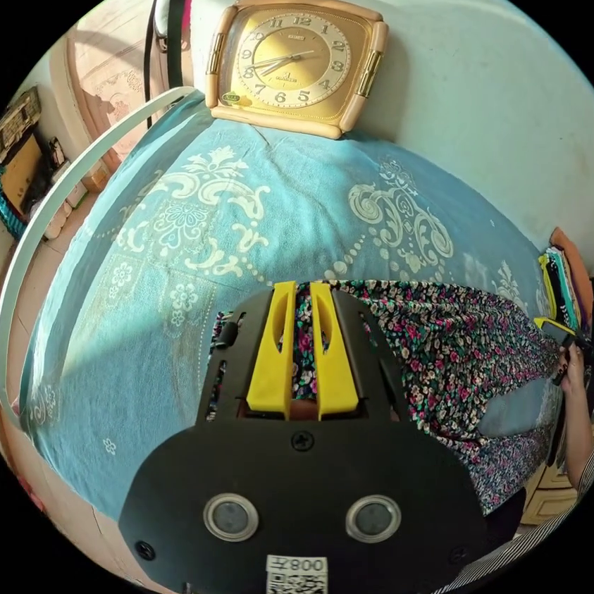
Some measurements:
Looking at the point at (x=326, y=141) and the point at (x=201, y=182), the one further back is the point at (x=326, y=141).
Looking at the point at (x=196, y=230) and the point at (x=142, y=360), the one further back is the point at (x=196, y=230).
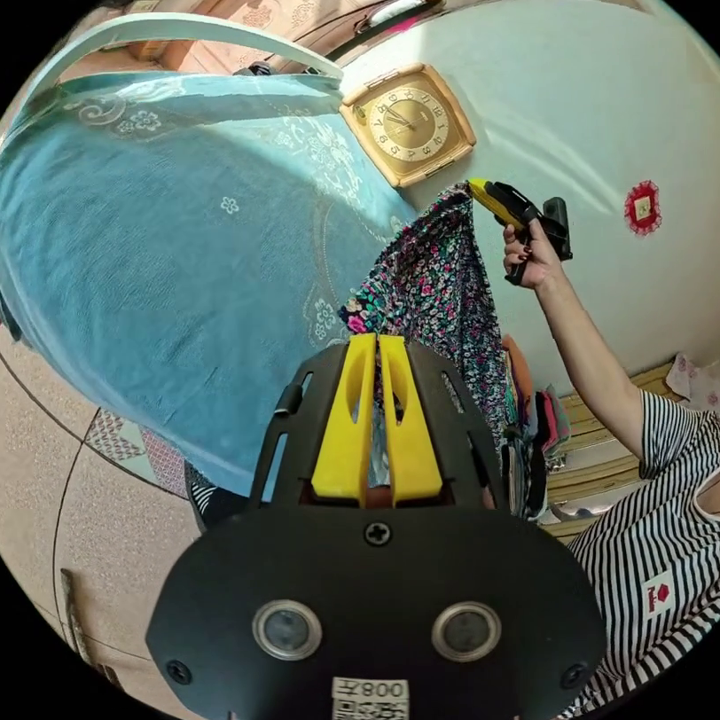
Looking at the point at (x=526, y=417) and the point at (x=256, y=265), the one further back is the point at (x=526, y=417).
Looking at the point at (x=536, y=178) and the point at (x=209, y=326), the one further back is the point at (x=536, y=178).
